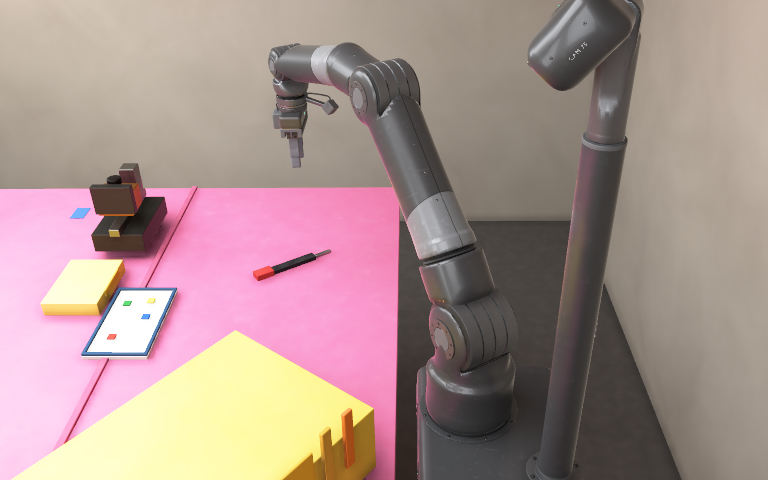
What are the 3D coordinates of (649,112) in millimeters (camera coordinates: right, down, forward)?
(886, -426, 2462)

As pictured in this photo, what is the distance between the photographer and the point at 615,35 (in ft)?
2.423

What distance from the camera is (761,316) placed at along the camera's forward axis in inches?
66.32

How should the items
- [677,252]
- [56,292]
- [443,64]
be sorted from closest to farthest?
[56,292], [677,252], [443,64]

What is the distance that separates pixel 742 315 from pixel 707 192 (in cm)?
37.3

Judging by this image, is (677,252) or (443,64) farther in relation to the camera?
(443,64)

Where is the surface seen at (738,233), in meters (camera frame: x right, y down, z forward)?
(0.866, -0.016, 1.801)

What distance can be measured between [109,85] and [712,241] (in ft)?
8.129

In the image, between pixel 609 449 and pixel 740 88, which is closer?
pixel 740 88

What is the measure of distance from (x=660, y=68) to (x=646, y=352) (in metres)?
0.940

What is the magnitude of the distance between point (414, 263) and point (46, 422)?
1.961 meters

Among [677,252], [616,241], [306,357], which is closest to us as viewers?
[306,357]

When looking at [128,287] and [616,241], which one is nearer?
[128,287]

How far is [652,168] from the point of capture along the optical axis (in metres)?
2.433

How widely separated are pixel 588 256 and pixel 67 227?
5.118ft

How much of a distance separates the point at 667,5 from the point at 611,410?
1302 mm

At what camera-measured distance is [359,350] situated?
155.5 cm

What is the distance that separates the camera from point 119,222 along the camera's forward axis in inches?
72.51

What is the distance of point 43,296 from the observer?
1742 millimetres

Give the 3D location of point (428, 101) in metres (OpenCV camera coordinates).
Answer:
(0.191, -0.596, 3.172)

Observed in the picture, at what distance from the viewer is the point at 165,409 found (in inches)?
48.15

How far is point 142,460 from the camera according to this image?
113.1 centimetres

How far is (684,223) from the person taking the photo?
215.2cm
